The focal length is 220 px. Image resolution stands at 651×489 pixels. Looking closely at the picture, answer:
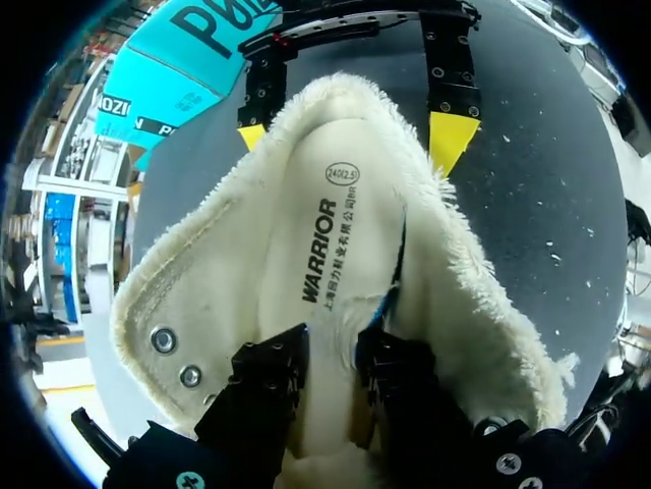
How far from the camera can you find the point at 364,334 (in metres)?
0.091

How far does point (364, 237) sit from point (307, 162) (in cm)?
4.6

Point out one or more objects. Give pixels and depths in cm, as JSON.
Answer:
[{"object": "printed cream insole", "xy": [326, 223], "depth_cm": 10.1}]

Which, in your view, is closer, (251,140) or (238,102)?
(251,140)

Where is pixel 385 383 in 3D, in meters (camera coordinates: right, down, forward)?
(0.018, 0.046, 0.063)

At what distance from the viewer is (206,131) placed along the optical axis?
0.187m

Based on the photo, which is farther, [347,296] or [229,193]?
[347,296]

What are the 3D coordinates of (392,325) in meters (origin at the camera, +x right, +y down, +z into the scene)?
(0.028, 0.035, 0.094)

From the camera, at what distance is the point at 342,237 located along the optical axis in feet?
0.324

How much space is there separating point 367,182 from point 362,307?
5.7cm

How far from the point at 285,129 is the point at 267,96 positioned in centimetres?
3.0

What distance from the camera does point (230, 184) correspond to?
71 mm

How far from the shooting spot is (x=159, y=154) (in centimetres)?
25.5

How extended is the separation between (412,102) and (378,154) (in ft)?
0.184

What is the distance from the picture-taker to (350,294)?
0.321ft

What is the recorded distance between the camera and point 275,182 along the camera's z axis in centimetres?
9.3

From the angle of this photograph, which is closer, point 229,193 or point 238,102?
point 229,193

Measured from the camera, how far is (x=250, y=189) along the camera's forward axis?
79 mm
